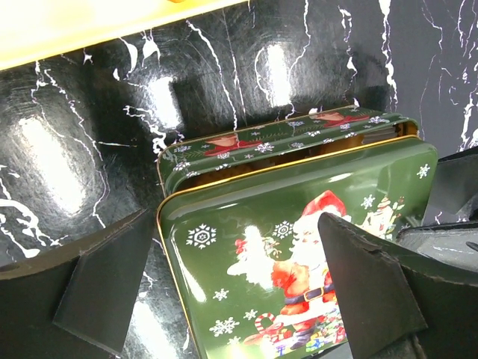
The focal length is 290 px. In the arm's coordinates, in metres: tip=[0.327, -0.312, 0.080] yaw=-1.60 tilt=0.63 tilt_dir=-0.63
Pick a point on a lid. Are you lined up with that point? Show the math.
Lid: pixel (183, 161)
Going straight down, the gripper lands at: (236, 220)
Gap right in the picture ≈ -0.019 m
Gap up in the picture ≈ 0.024 m
Picture right, in the arm's axes = (cos(yaw), sin(yaw)) = (cos(-1.60), sin(-1.60)) = (-0.029, -1.000)
Picture up, in the arm's axes = (-sin(yaw), cos(yaw)) = (1.000, -0.029)
Move = gap right × picture right + gap up × picture up = -0.019 × (-0.029, -1.000) + 0.024 × (1.000, -0.029) = (0.025, 0.018) m
Target = tip + move = (0.327, -0.312) + (0.025, 0.018) = (0.352, -0.294) m
Distance to move = √(0.025² + 0.018²) = 0.031 m
Lined up (within 0.02 m)? 0.031 ≥ 0.02, so no
